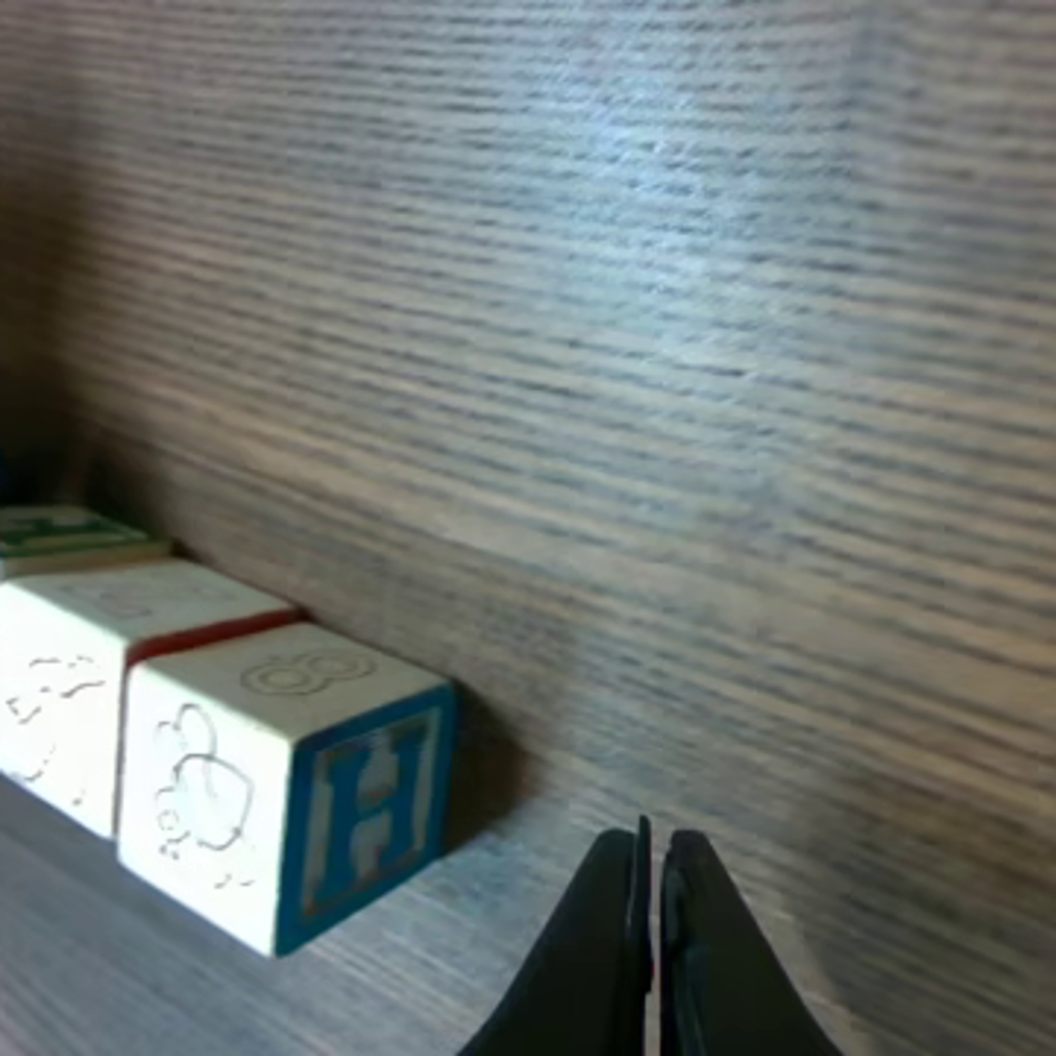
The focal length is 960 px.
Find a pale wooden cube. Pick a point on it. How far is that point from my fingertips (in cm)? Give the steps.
Where the fingertips would meet: pixel (651, 874), depth: about 9.5 cm
Pale wooden cube: pixel (288, 737), depth: about 10.9 cm
Ahead = object depth - fingertip depth = 10.9 - 9.5 = 1.4 cm
Right of the fingertips: about -4.2 cm
Down from the fingertips: about -1.0 cm
Total distance = sqrt(ahead^2 + right^2 + down^2) = sqrt(1.4^2 + (-4.2)^2 + (-1.0)^2) = 4.5 cm
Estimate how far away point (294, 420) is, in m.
0.14
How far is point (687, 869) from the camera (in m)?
0.08
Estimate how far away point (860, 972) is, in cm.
11.0
